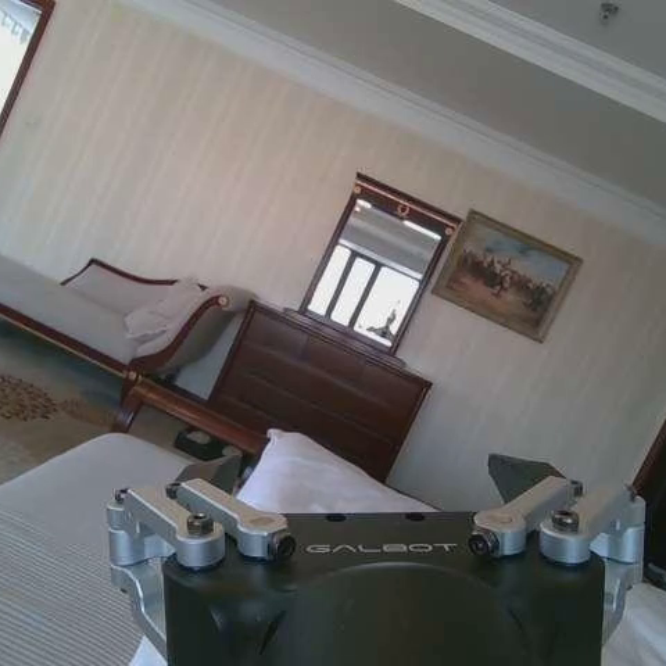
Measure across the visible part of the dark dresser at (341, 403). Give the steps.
Actual span: about 112.5 cm
Endpoints: (231, 350), (405, 434)
Span in pixels = sqrt((405 - 231)^2 + (434 - 350)^2) = 193 px
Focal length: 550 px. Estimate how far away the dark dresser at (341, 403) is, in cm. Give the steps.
Distance = focal length * actual span / span in pixels = 550 * 112.5 / 193 = 320.6 cm
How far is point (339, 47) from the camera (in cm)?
327.6
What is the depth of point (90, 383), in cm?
318.1
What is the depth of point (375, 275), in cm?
359.4
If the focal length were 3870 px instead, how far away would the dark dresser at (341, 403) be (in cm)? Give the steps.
Distance = focal length * actual span / span in pixels = 3870 * 112.5 / 193 = 2255.8 cm
